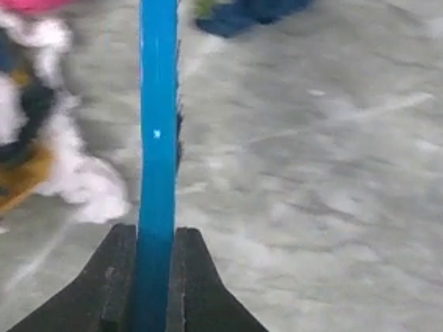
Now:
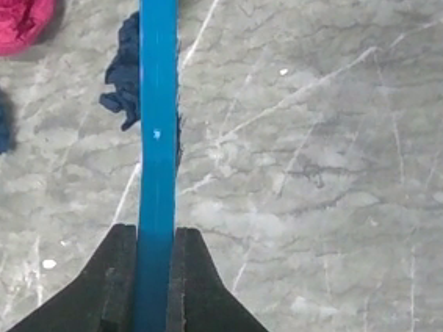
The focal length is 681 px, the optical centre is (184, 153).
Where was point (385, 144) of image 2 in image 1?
[407, 204]
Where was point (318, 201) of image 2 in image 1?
[316, 243]
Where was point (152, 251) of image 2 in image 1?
on the gripper
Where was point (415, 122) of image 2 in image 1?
out of view
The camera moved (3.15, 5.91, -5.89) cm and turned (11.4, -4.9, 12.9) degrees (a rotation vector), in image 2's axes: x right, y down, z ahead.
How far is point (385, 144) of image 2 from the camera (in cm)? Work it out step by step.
Match in image 1: (407, 204)
Lens distortion: small
Without the rotation = (407, 204) rotated by (-11.4, 4.9, -12.9) degrees = (503, 285)
Parallax in y = 285 - 144 = 141 px
Pixels from centre = 285 - 153 = 132 px
Depth = (focal length * move down - pixels from centre * move ahead) / parallax = (681 * 5.91 - 132 * (-5.89)) / 141 = (4024.71 - (-777.48)) / 141 = 4802.19 / 141 = 34.1 cm
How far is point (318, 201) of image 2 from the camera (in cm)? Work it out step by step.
Match in image 1: (316, 243)
Lens distortion: small
Without the rotation = (316, 243) rotated by (-11.4, 4.9, -12.9) degrees = (418, 348)
Parallax in y = 348 - 201 = 147 px
Pixels from centre = 348 - 153 = 195 px
Depth = (focal length * move down - pixels from centre * move ahead) / parallax = (681 * 5.91 - 195 * (-5.89)) / 147 = (4024.71 - (-1148.55)) / 147 = 5173.26 / 147 = 35.2 cm
